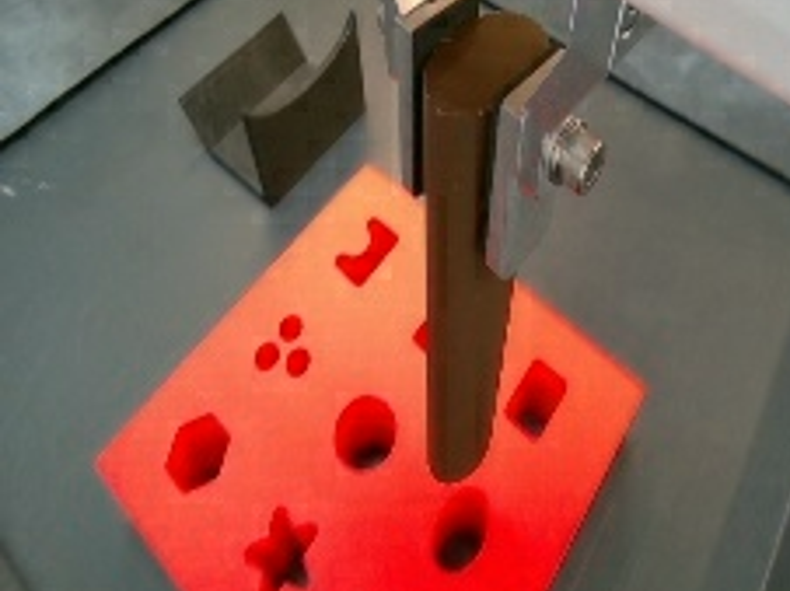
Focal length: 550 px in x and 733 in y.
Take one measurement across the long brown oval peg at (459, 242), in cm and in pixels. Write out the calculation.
Actual size ≈ 13.9 cm
Edges: (426, 453), (495, 14)
Size in the image = √((495 - 426)² + (453 - 14)²) = 444 px
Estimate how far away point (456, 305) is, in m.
0.16
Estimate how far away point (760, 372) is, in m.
0.39
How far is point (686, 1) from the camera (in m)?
0.07
